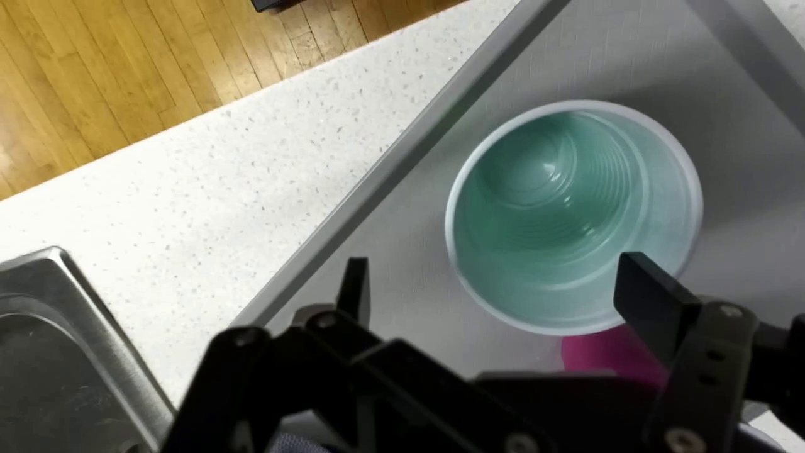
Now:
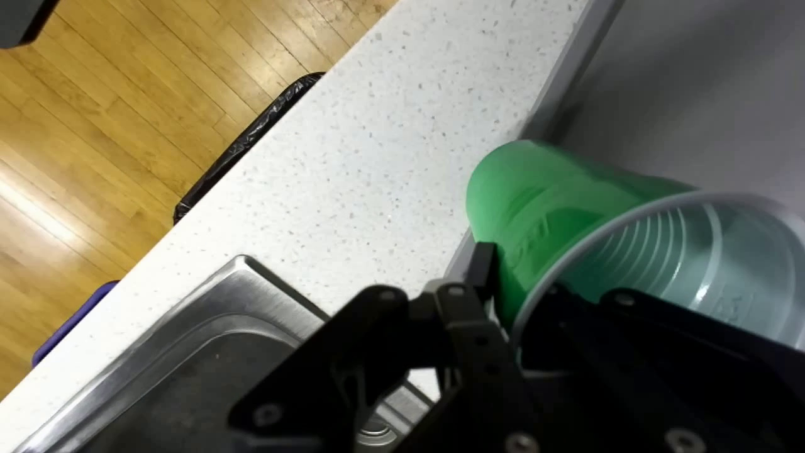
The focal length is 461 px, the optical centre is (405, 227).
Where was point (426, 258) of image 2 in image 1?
[223, 306]
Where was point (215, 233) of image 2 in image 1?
[39, 219]
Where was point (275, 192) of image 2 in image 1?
[105, 203]
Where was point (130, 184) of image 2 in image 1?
[53, 135]
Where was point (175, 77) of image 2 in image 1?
[140, 55]
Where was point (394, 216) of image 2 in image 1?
[205, 260]
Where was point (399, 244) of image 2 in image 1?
[203, 286]
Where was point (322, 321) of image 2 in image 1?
[114, 332]
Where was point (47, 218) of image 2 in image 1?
out of view
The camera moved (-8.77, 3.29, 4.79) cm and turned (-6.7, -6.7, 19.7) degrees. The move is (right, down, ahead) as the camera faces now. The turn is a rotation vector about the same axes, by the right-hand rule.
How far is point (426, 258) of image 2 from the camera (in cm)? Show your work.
Match in image 1: (223, 306)
Lens distortion: small
Corrected for the turn = (223, 306) rotated by (6.7, 6.7, -19.7) degrees = (311, 295)
Parallax in x = 311 - 426 = -115 px
Pixels from centre = 311 - 405 = -94 px
Depth = (focal length * move right - pixels from centre * move ahead) / parallax = (461 * (-8.77) - (-94) * 4.79) / (-115) = (-4042.97 - (-450.26)) / (-115) = -3592.71 / (-115) = 31.2 cm
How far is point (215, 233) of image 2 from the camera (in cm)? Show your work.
Match in image 1: (39, 219)
Lens distortion: small
Corrected for the turn = (39, 219) rotated by (6.7, 6.7, -19.7) degrees = (129, 274)
Parallax in x = 129 - 215 = -86 px
Pixels from centre = 129 - 405 = -276 px
Depth = (focal length * move right - pixels from centre * move ahead) / parallax = (461 * (-8.77) - (-276) * 4.79) / (-86) = (-4042.97 - (-1322.04)) / (-86) = -2720.93 / (-86) = 31.6 cm
